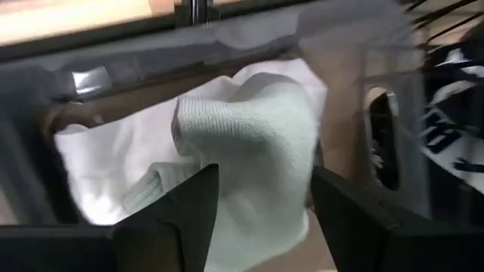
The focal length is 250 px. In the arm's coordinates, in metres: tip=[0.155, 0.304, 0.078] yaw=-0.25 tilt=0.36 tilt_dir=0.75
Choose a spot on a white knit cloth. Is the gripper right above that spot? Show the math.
White knit cloth: pixel (257, 143)
Going straight down, the gripper lands at: (266, 180)
Gap right in the image ≈ -0.005 m
Gap up in the image ≈ 0.016 m
Image right, in the arm's axes = (cos(yaw), sin(yaw)) = (cos(-0.25), sin(-0.25)) = (0.969, -0.247)
Image up, in the arm's axes = (-sin(yaw), cos(yaw)) = (0.247, 0.969)
Move = gap right × image right + gap up × image up = -0.005 × (0.969, -0.247) + 0.016 × (0.247, 0.969) = (-0.001, 0.017) m
Goal = tip + move = (0.155, 0.304) + (-0.001, 0.017) = (0.154, 0.321) m
Length of the move = √((-0.001)² + 0.017²) = 0.017 m
Lined up (within 0.02 m)? 0.017 < 0.02, so yes
